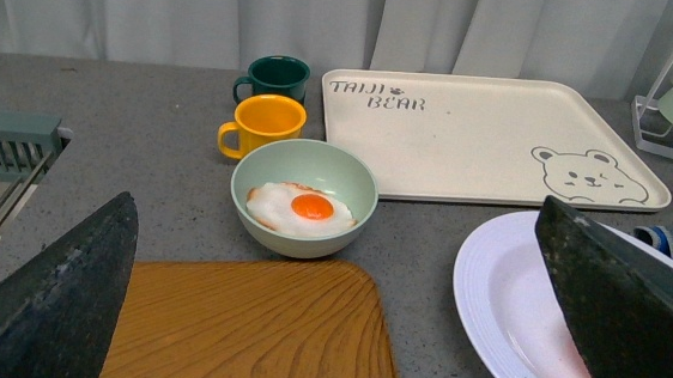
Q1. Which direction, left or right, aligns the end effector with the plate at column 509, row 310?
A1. right

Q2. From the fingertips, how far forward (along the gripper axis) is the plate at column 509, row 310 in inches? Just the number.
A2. 7.2

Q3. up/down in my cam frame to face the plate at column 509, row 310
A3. down

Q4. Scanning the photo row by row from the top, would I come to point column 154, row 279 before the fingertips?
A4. no

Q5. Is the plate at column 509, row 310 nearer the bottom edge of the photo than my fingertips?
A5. yes

